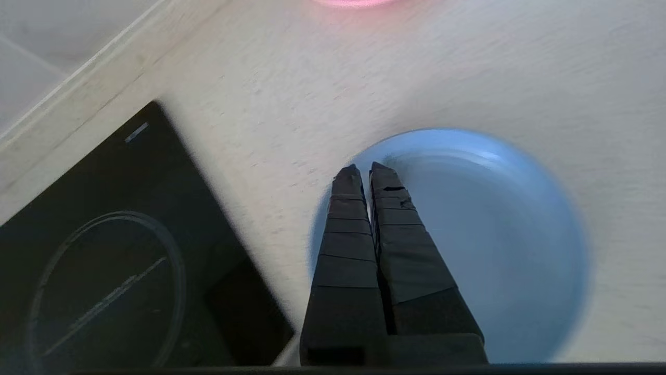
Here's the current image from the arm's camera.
Query: What's the depth to the surface at (481,163)? I need it in cm. Tell me briefly.
Result: The camera is 26.8 centimeters from the surface at (481,163).
Query: Is the surface at (212,349) in front of the surface at (187,104), as seen from the camera?
Result: yes
Query: The surface at (300,105) is how far from the camera? I need it in cm. Tell me briefly.
Result: That's 33.2 centimeters.
Query: Estimate how far from the lens the surface at (40,282) is. I need it in cm. Tell me briefly.
Result: Roughly 36.5 centimeters from the viewpoint.
Query: Give me the range from the camera to the surface at (347,35). I need it in cm. Tell me briefly.
Result: Roughly 33.0 centimeters from the viewpoint.
Query: i need the depth for the surface at (179,173)
I need it in cm. Tell me briefly.
Result: The depth is 35.4 centimeters.
Query: I want to know how far the surface at (347,35) is from the surface at (179,173). I need it in cm. Tell me briefly.
Result: 22.2 centimeters
